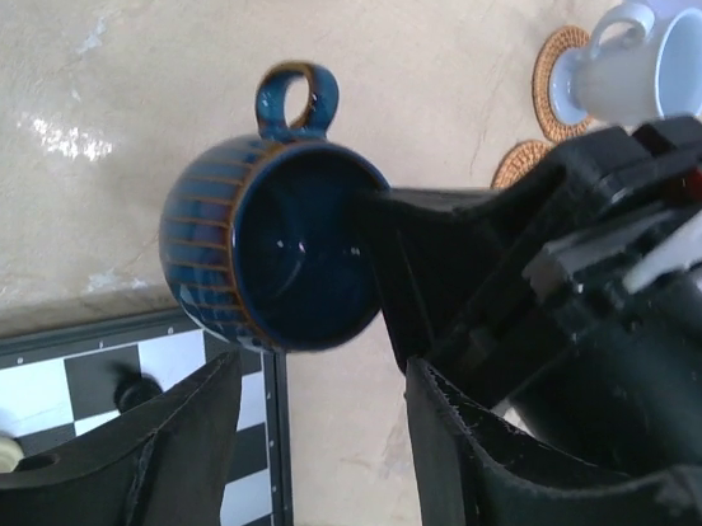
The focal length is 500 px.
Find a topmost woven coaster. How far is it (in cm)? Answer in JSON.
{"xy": [566, 37], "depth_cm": 43.3}
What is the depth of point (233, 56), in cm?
28.1
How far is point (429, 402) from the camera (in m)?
0.11
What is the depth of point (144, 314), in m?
0.27
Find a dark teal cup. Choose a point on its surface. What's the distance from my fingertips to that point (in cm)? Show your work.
Where the fingertips would meet: at (322, 364), depth ≈ 14.8 cm
Dark teal cup: at (263, 259), depth ≈ 19.8 cm
Ahead = object depth - fingertip depth = 19.8 - 14.8 = 5.0 cm
Right of the fingertips ≈ -2.6 cm
Down from the fingertips ≈ -3.3 cm
Straight-line distance = √(ahead² + right² + down²) = √(5.0² + (-2.6)² + (-3.3)²) = 6.5 cm
